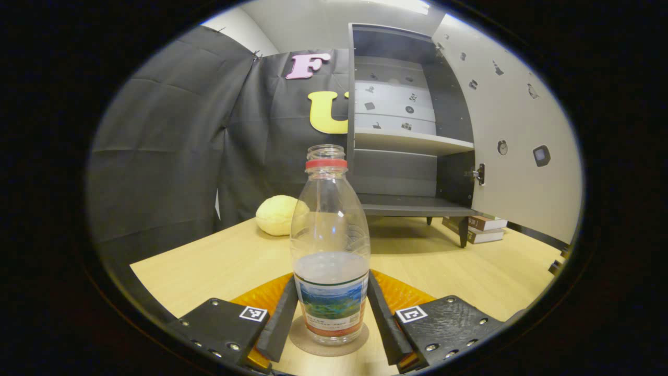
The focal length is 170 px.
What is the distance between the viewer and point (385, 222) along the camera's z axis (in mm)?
701

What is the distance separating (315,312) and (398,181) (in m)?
0.634

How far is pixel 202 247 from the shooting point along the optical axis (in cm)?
35.6

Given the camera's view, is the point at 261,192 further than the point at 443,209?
Yes

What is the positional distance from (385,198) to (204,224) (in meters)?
1.010

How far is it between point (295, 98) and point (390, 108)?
0.581 metres

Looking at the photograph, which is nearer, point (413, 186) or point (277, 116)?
point (413, 186)

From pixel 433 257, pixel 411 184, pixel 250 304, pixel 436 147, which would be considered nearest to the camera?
pixel 250 304

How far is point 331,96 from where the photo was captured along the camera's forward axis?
824 mm

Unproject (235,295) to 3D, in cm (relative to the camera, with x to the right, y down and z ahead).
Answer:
(-18.3, 22.6, 20.6)

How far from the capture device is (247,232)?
0.540 m

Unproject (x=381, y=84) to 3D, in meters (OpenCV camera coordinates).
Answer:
(0.248, -0.609, 0.648)

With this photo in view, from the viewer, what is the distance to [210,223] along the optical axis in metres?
0.801

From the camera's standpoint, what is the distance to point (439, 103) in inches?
21.26

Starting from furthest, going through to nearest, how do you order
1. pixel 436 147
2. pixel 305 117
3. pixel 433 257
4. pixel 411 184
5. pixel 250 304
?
pixel 305 117
pixel 411 184
pixel 436 147
pixel 433 257
pixel 250 304

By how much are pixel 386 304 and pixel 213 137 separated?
45.48 inches

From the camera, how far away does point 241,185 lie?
3.001 feet

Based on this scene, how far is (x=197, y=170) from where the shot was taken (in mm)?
709

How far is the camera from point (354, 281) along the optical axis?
0.318 ft

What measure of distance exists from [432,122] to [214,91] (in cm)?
131.3

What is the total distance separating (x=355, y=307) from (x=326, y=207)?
94 millimetres

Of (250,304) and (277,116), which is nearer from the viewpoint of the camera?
(250,304)

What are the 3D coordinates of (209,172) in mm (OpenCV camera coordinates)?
(-756, -124, 797)
